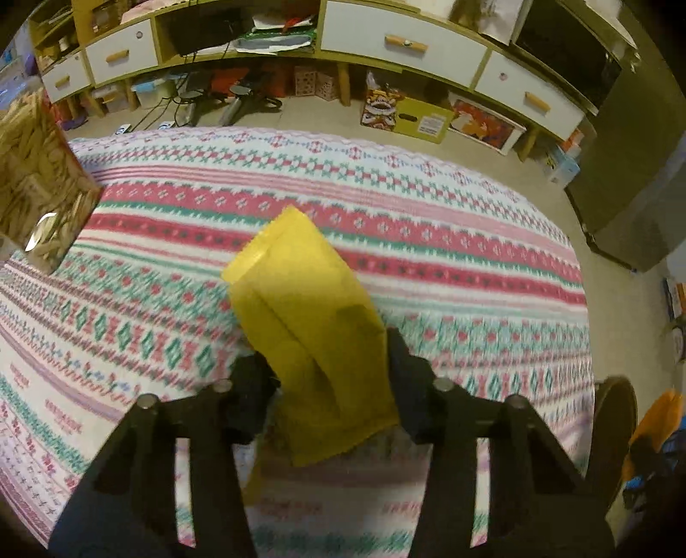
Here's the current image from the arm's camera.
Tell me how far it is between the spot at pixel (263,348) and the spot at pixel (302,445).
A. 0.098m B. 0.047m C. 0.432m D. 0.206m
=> B.
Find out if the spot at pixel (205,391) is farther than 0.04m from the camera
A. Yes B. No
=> A.
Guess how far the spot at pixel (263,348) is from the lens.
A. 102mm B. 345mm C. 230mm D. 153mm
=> A.
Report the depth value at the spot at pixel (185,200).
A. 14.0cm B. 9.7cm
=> A.
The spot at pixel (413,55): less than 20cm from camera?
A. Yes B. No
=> B.
